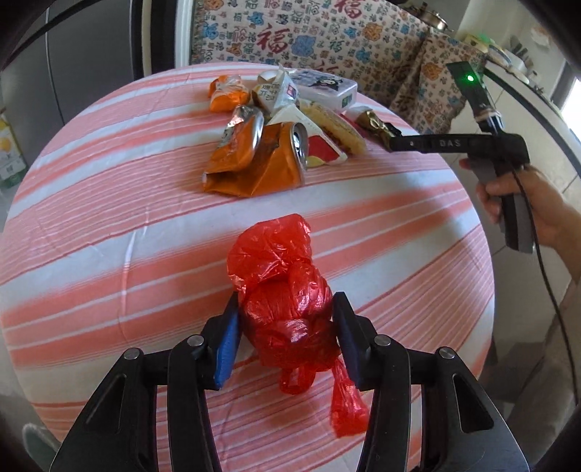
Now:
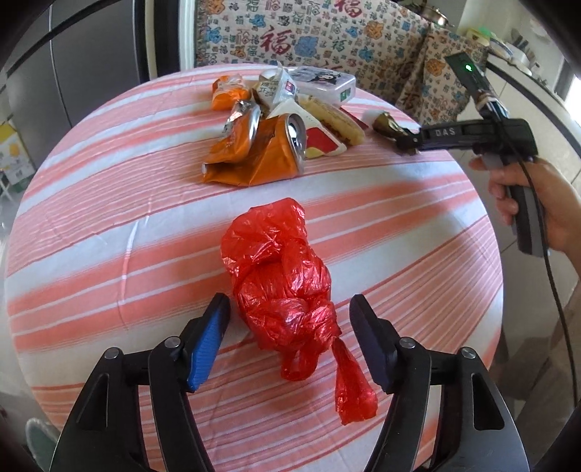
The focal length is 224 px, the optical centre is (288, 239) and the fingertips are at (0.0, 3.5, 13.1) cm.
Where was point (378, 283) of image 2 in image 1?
[379, 295]
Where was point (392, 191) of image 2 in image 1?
[392, 202]
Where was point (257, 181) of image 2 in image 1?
[259, 192]
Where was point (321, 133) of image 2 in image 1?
[323, 141]
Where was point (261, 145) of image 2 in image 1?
[264, 155]
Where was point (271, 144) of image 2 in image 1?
[275, 154]
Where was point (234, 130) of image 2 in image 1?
[235, 137]
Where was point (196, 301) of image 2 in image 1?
[201, 318]
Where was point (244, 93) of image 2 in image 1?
[243, 96]
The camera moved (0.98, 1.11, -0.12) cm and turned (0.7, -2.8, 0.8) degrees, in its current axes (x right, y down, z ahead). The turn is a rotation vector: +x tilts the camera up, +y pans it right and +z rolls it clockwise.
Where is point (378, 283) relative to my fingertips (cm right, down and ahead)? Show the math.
Same point in image 1: (379, 295)
Lens distortion: too large to triangulate
Depth ~ 14.2 cm
Right of the camera ~ 6.1 cm
Down from the camera ~ 3.0 cm
Offset = (right, down, depth) - fingertips = (6.1, 3.0, 14.2) - (0.0, 3.5, 13.1) = (6.1, -0.5, 1.1) cm
Between the fingers? no
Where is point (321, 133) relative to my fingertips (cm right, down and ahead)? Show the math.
Same point in image 1: (323, 141)
Lens distortion: small
Corrected for the turn = (323, 141) rotated by (-0.7, 2.8, -0.8) degrees = (333, 143)
Disparity in x = 333 - 321 = 12 px
Pixels from centre = 333 - 288 = 45 px
Depth = (focal length * move right - pixels from centre * move ahead) / disparity = (224 * 0.98 - 45 * (-0.12)) / 12 = (219.52 - (-5.4)) / 12 = 224.92 / 12 = 18.7 cm
Right of the camera ~ 3.1 cm
Down from the camera ~ -9.6 cm
Offset = (right, down, depth) - fingertips = (3.1, -9.6, 18.7) - (0.0, 3.5, 13.1) = (3.1, -13.1, 5.6) cm
Between the fingers? no
